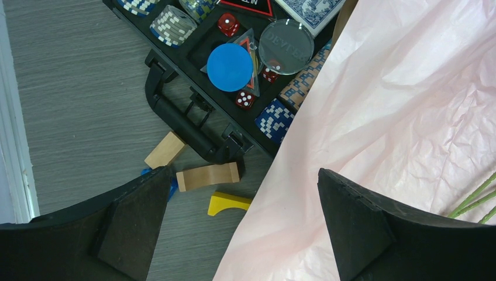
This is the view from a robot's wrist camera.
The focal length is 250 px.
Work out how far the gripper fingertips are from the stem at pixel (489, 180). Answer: Approximately 343 mm.
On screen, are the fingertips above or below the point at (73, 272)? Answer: Above.
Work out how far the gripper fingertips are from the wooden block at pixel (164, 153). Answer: Approximately 188 mm.
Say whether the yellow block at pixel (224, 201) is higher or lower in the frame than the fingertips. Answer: Lower.
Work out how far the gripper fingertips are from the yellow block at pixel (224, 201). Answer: Approximately 170 mm.
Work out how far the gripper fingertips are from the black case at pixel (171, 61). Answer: Approximately 183 mm.
